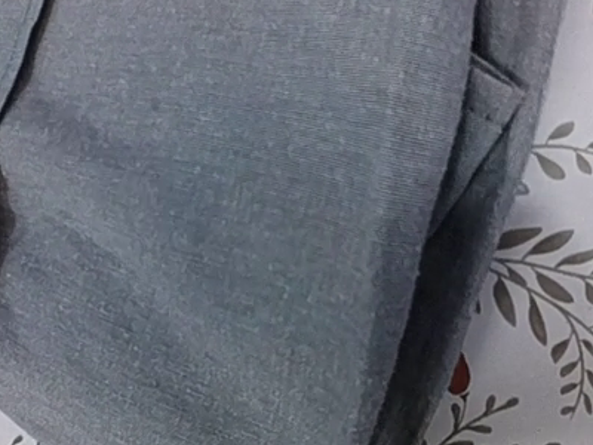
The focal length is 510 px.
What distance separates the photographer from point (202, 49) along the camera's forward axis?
0.313ft

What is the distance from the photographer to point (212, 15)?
0.094 metres

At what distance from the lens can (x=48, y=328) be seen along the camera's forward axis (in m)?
0.106

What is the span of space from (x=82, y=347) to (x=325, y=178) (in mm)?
65

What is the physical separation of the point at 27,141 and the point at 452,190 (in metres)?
0.096

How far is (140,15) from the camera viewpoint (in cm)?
10.1

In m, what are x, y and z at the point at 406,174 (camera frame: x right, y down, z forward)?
(0.018, -0.008, 0.081)

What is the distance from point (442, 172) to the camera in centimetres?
8.1

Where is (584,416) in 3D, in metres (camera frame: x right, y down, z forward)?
(0.059, 0.040, 0.087)

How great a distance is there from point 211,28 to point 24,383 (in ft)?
0.300

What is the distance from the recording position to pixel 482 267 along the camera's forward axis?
0.092m

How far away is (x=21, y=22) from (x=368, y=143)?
0.098 meters

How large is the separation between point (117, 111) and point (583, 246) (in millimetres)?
100

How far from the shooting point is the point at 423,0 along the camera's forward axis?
7.7cm

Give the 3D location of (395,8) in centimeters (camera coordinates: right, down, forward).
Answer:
(1.6, -3.6, 7.9)

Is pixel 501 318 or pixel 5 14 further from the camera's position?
pixel 5 14

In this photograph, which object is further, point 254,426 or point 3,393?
point 3,393

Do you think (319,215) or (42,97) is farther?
(42,97)

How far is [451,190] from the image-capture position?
0.285 ft

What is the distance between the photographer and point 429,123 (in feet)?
0.259

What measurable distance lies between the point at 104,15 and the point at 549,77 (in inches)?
3.85
